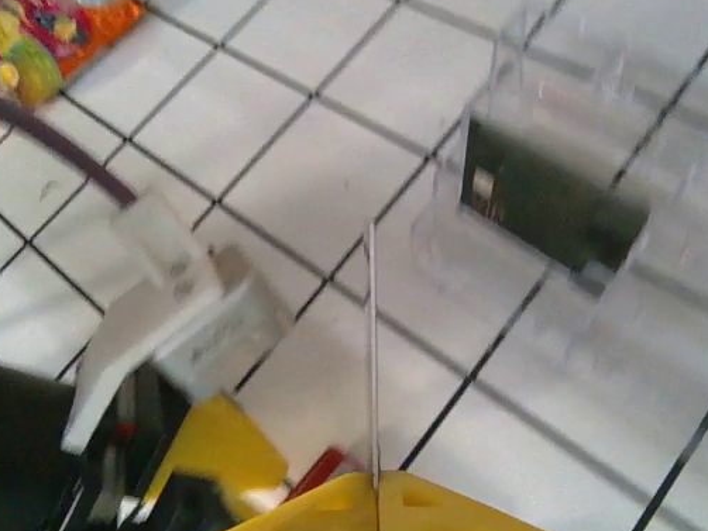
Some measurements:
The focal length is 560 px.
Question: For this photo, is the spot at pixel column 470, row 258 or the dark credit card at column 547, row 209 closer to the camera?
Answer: The dark credit card at column 547, row 209, I think.

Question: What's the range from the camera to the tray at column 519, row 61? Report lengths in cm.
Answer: Maybe 36.3 cm.

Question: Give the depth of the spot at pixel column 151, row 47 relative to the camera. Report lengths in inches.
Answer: About 17.7 in.

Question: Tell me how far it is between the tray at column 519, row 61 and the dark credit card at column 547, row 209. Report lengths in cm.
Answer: Around 15.6 cm, point to point.

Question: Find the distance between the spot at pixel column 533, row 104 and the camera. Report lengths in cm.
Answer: Approximately 34.6 cm.

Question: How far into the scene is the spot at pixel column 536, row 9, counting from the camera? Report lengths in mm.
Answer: Roughly 378 mm.

